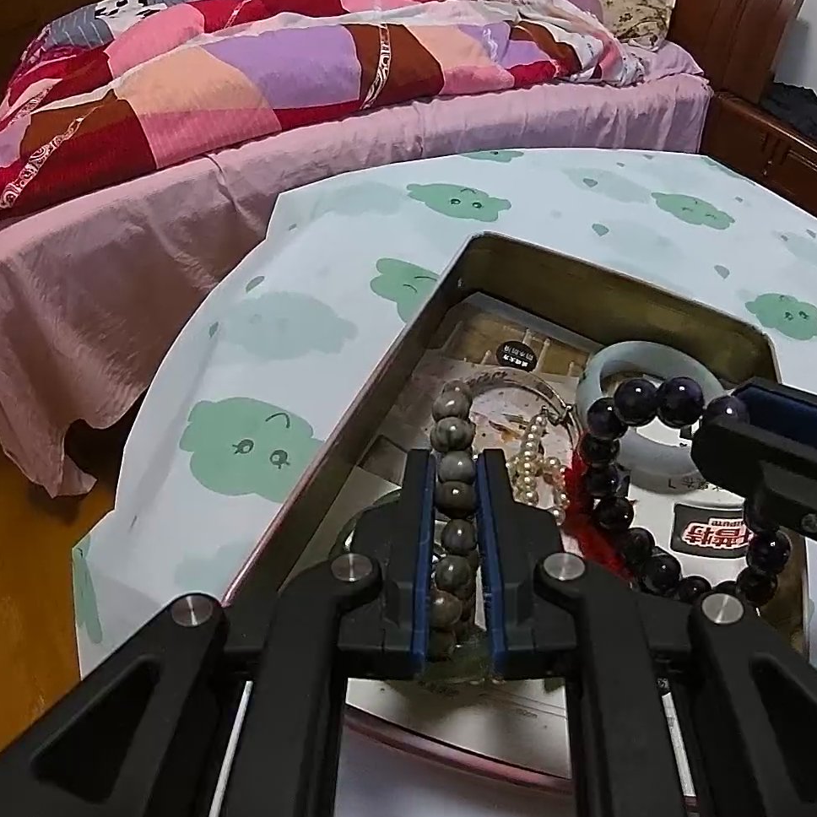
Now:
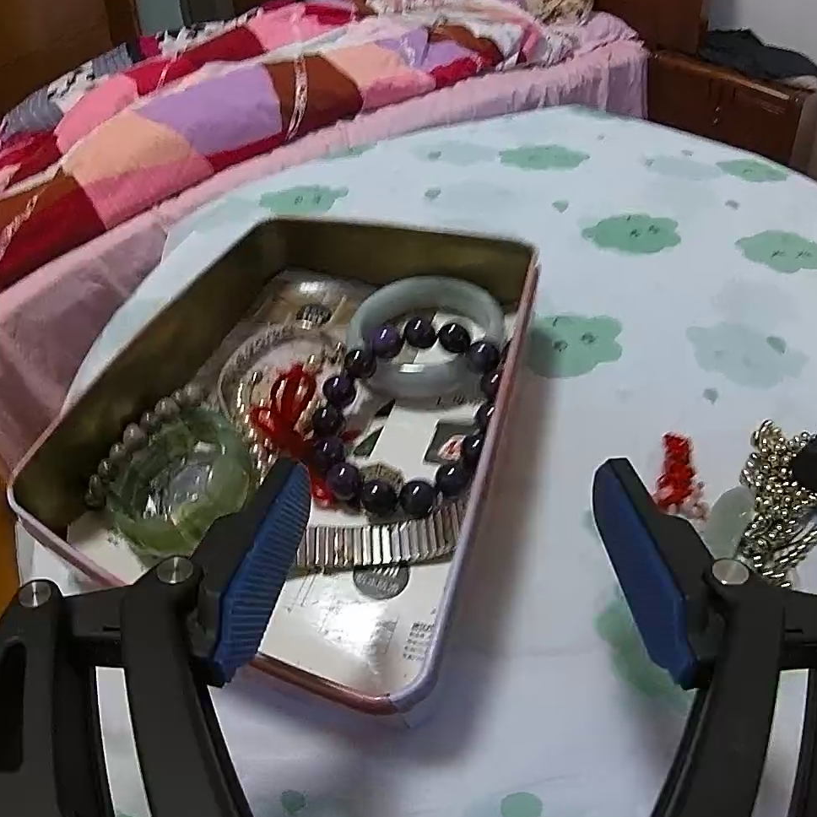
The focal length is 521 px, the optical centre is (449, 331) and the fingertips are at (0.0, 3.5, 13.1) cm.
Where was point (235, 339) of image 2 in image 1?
[429, 373]
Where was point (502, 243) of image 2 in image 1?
[725, 320]
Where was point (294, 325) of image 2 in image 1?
[498, 366]
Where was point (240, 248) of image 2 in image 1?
[457, 265]
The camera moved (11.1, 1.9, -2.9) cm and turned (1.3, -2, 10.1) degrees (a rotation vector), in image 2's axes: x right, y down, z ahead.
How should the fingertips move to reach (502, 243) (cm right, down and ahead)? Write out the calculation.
Same point in image 1: (725, 320)
Lens distortion: too large to triangulate
Depth by eye ≈ 23.5 cm
Right of the camera = (x − centre x) × depth / focal length = (502 − 449) × 23.5 / 521 = 2.4 cm
Down from the camera = (y − centre y) × depth / focal length = (243 − 331) × 23.5 / 521 = -4.0 cm
From the fingertips = (right, down, depth) − fingertips = (2.4, -4.0, 23.5) − (0.0, 3.5, 13.1) = (2.4, -7.5, 10.4) cm
Is that point where the fingertips would close? no
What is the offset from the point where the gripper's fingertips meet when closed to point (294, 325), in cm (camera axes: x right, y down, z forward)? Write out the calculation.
Same point in image 1: (498, 366)
Lens distortion: small
Without the rotation = (498, 366) rotated by (-1.3, 2, -10.1) degrees = (523, 367)
Disparity in x = 523 − 294 = 229 px
Pixels from centre = 523 − 449 = 74 px
Depth = (focal length × move right − pixels from centre × move ahead) / disparity = (521 × 11.1 − 74 × (-2.9)) / 229 = (5783.1 − (-214.6)) / 229 = 5997.7 / 229 = 26.2 cm
Right of the camera ≈ -8.1 cm
Down from the camera ≈ -0.3 cm
From the fingertips = (right, down, depth) − fingertips = (-8.1, -0.3, 26.2) − (0.0, 3.5, 13.1) = (-8.1, -3.8, 13.1) cm
Is that point where the fingertips would close? no
